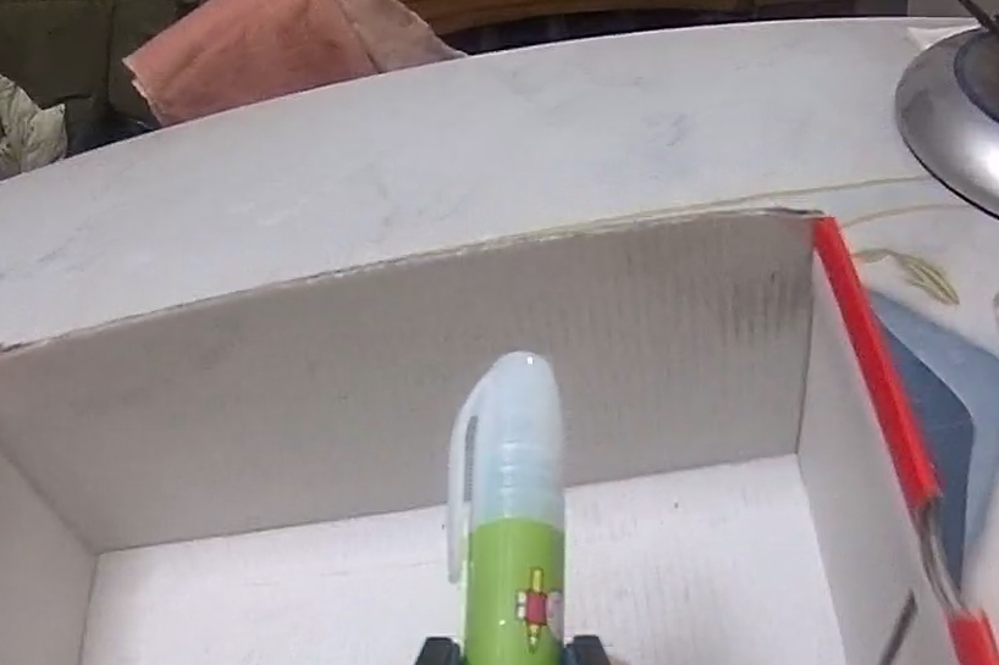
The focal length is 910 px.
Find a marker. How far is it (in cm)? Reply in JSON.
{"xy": [504, 456], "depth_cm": 15.7}
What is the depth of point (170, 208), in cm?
48.9
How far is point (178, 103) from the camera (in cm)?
57.3
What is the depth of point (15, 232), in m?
0.513
